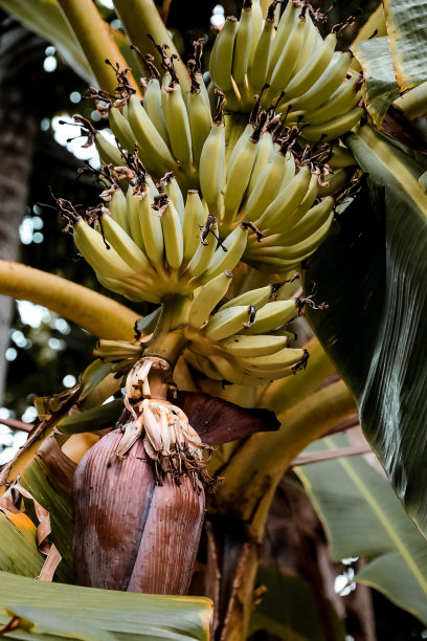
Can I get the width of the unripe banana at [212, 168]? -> 0.03 m.
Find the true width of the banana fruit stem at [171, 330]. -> 0.04 m.
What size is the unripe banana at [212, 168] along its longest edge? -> 0.13 m.
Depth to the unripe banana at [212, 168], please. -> 1.56 m.
